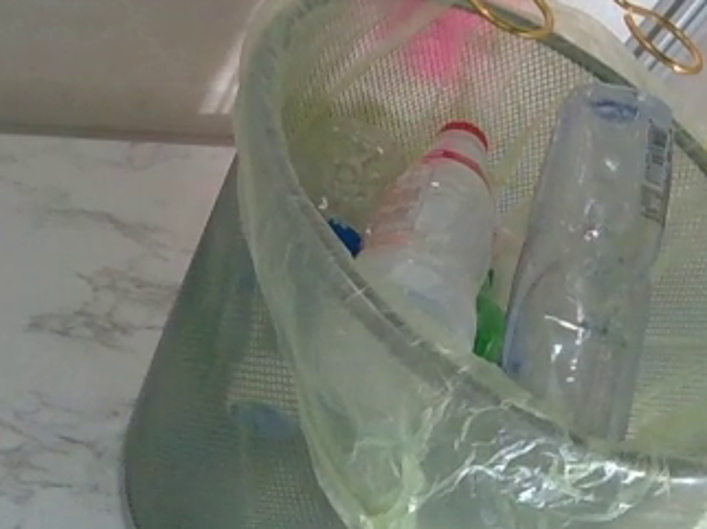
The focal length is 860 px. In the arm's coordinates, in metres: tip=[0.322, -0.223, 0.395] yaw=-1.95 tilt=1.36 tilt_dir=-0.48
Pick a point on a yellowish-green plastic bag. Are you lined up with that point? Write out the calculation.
Yellowish-green plastic bag: at (558, 490)
Going straight down, the gripper lands: below the image
Gap right in the image ≈ 0.119 m
Gap up in the image ≈ 0.081 m
Image right, in the arm's axes = (cos(yaw), sin(yaw)) = (cos(-1.95), sin(-1.95)) = (-0.370, -0.929)
Image up, in the arm's axes = (-sin(yaw), cos(yaw)) = (0.929, -0.370)
Move = gap right × image right + gap up × image up = 0.119 × (-0.370, -0.929) + 0.081 × (0.929, -0.370) = (0.031, -0.141) m
Target = tip + move = (0.322, -0.223) + (0.031, -0.141) = (0.353, -0.364) m
Length of the move = √(0.031² + (-0.141)²) = 0.144 m
Lined up (within 0.02 m)? 0.144 ≥ 0.02, so no
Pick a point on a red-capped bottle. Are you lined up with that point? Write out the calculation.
Red-capped bottle: at (424, 238)
Going straight down, the gripper lands: below the image
Gap right in the image ≈ 0.094 m
Gap up in the image ≈ 0.196 m
Image right, in the arm's axes = (cos(yaw), sin(yaw)) = (cos(-1.95), sin(-1.95)) = (-0.370, -0.929)
Image up, in the arm's axes = (-sin(yaw), cos(yaw)) = (0.929, -0.370)
Move = gap right × image right + gap up × image up = 0.094 × (-0.370, -0.929) + 0.196 × (0.929, -0.370) = (0.147, -0.160) m
Target = tip + move = (0.322, -0.223) + (0.147, -0.160) = (0.469, -0.383) m
Length of the move = √(0.147² + (-0.160)²) = 0.217 m
Lined up (within 0.02 m)? 0.217 ≥ 0.02, so no
